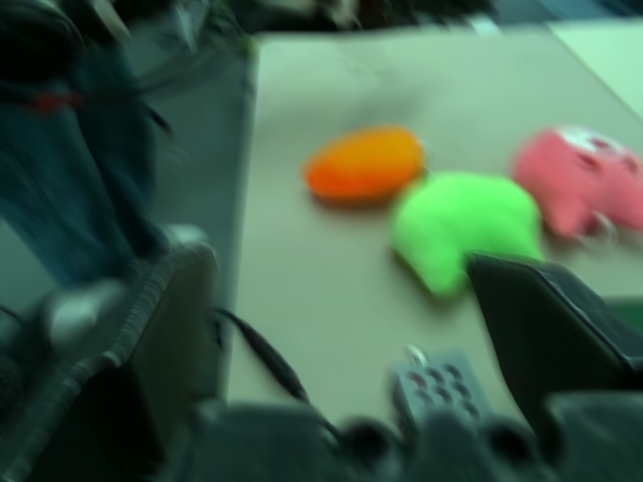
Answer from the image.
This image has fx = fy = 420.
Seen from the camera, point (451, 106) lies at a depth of 43 centimeters.
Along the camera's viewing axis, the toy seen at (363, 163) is 31 centimeters out.
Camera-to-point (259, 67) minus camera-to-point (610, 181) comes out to 21 centimeters.
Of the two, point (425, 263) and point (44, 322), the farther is point (44, 322).
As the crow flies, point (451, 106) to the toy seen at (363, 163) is 18 centimeters.
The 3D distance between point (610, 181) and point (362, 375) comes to 22 centimeters.
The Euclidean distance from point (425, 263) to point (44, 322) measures 32 centimeters.
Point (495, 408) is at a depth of 23 centimeters.
